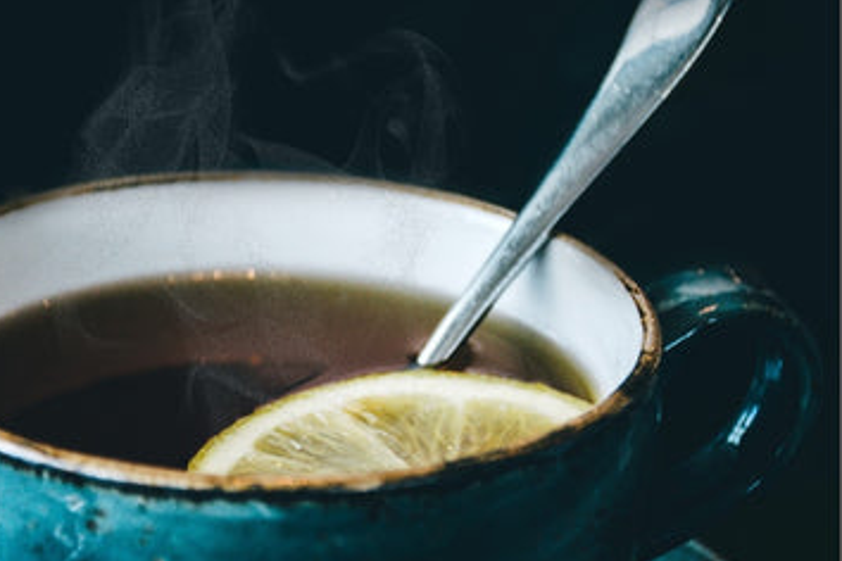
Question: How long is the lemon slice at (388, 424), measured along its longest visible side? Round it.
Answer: 5 cm.

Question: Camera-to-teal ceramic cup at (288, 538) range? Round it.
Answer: 19 cm.

